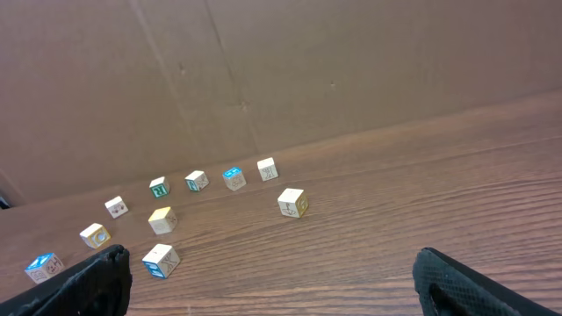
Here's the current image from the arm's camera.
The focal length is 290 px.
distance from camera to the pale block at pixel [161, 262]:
37.0cm
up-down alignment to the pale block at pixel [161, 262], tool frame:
20.8cm down
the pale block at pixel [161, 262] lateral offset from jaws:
15.5cm left
